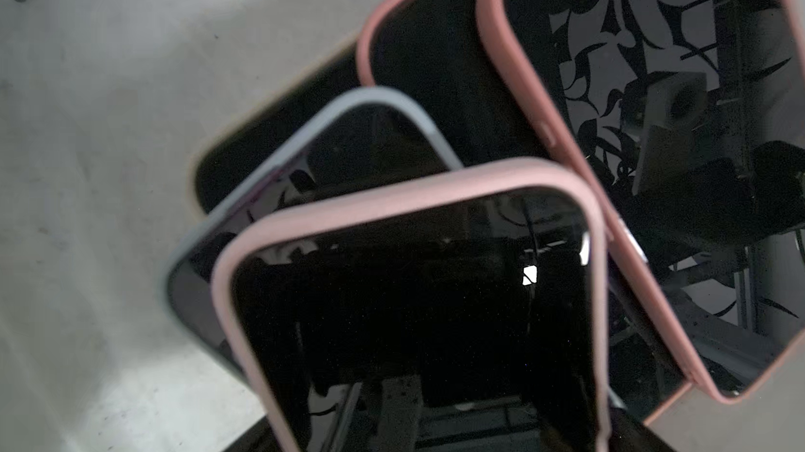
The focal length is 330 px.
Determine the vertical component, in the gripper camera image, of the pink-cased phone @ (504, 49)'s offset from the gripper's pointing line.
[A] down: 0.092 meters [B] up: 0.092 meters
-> [B] up: 0.092 meters
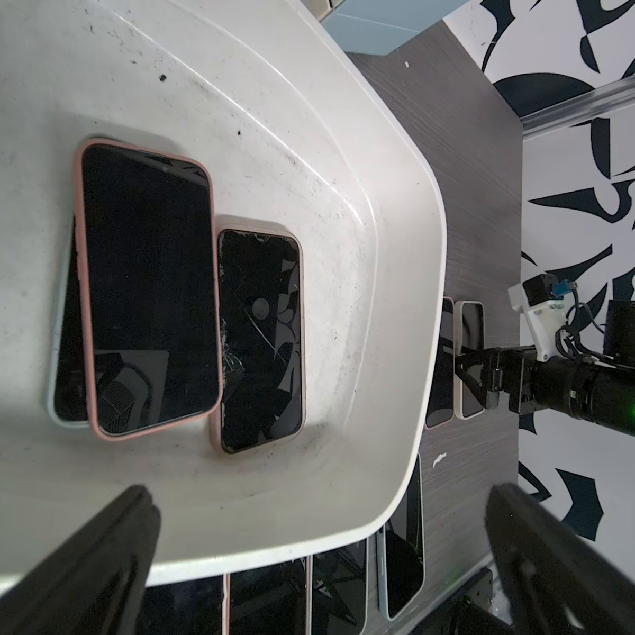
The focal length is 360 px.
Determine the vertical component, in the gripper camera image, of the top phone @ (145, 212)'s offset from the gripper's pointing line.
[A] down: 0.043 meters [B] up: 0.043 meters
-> [B] up: 0.043 meters
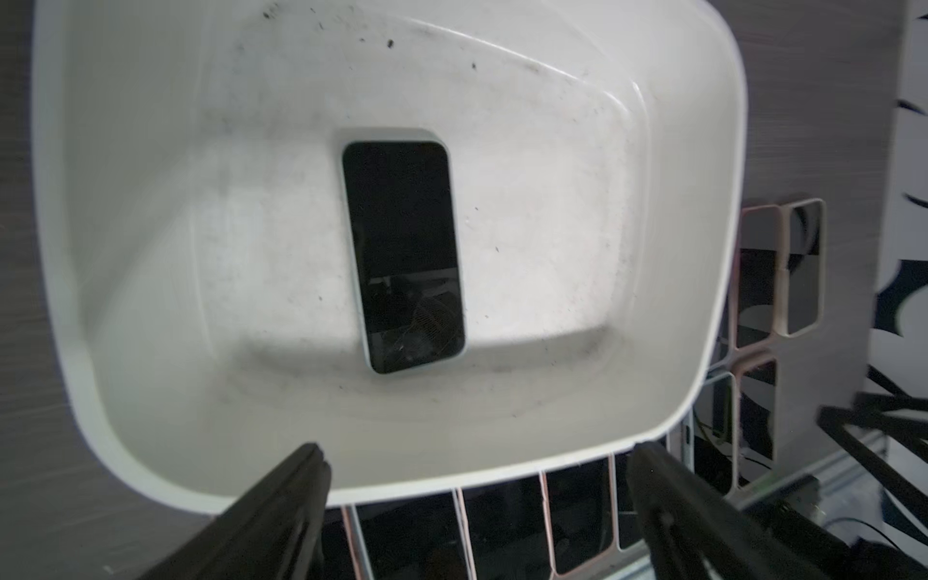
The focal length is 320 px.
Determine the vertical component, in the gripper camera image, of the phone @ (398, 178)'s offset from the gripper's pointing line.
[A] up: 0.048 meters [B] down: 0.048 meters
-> [A] up: 0.048 meters
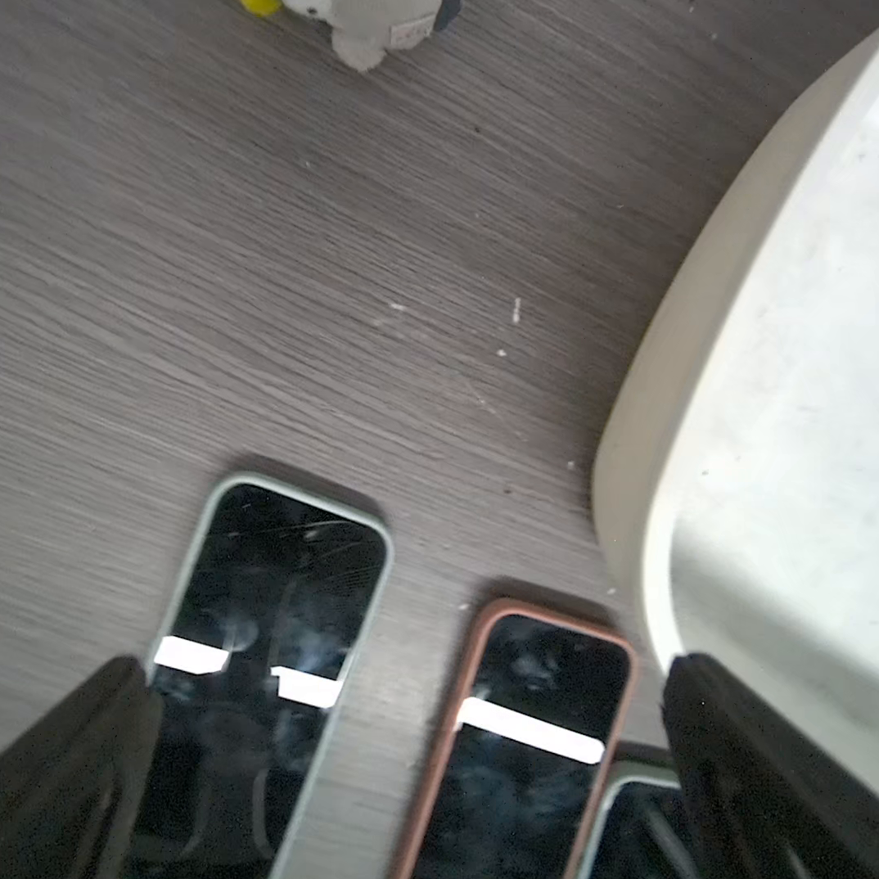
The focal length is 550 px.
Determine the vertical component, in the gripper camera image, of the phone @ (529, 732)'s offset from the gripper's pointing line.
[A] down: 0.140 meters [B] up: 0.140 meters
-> [A] down: 0.140 meters
